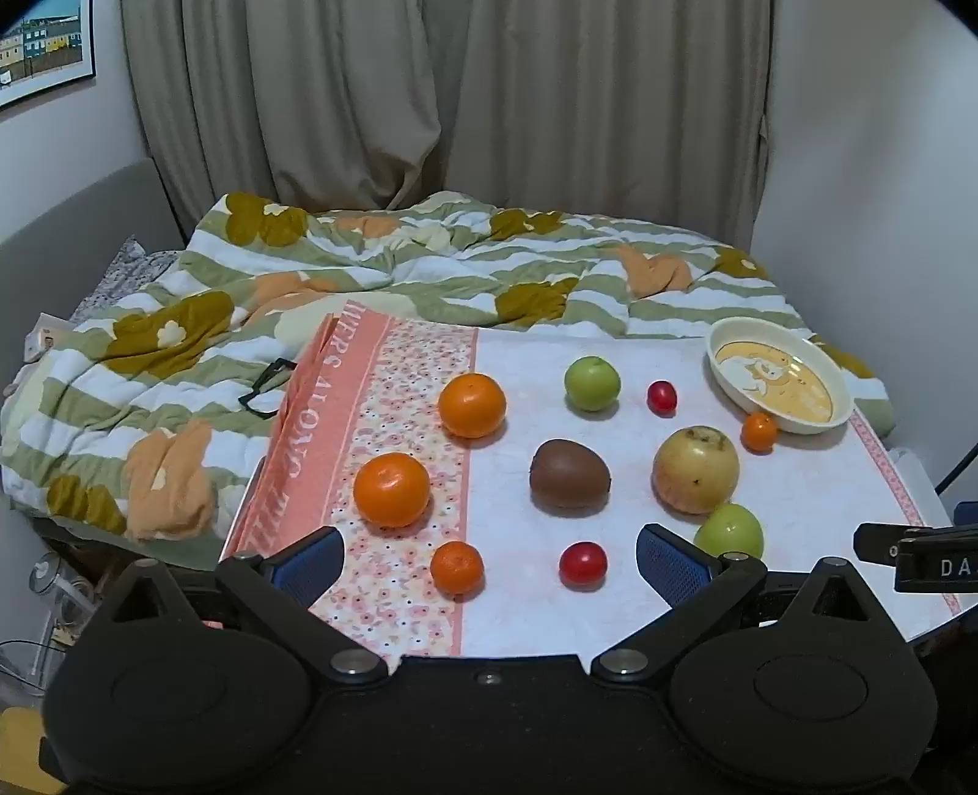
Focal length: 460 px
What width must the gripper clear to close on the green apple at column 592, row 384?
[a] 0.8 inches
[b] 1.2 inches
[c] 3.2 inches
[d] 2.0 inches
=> [d]
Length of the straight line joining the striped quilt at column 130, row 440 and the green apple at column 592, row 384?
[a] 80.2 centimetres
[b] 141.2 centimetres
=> [a]
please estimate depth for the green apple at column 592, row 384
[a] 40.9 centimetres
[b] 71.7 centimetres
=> [a]
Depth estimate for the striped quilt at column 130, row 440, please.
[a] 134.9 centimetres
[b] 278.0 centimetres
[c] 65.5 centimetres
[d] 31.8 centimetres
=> [c]
